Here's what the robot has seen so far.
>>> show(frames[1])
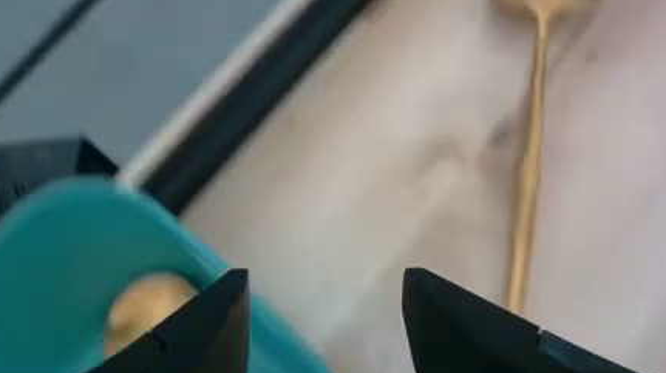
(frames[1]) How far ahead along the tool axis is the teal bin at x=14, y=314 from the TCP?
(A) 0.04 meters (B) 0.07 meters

(B) 0.07 meters

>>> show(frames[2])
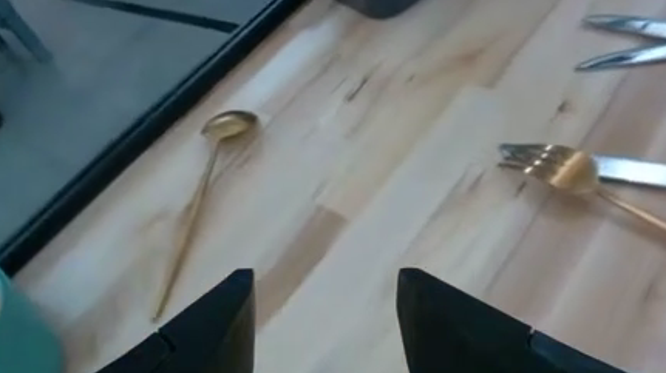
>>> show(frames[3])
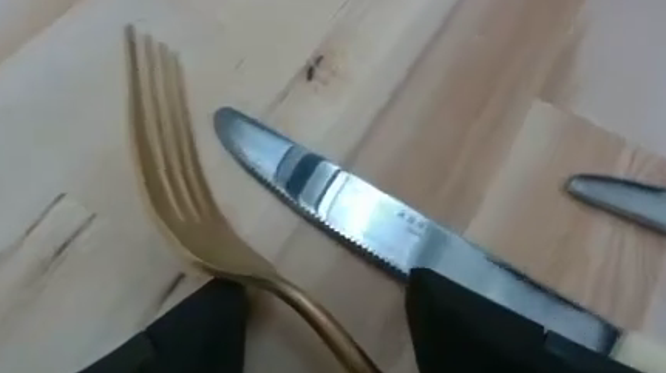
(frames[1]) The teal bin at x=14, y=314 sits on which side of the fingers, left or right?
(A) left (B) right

(A) left

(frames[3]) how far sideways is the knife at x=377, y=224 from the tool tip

0.01 meters to the right

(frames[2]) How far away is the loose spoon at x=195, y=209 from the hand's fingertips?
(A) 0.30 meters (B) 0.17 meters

(A) 0.30 meters

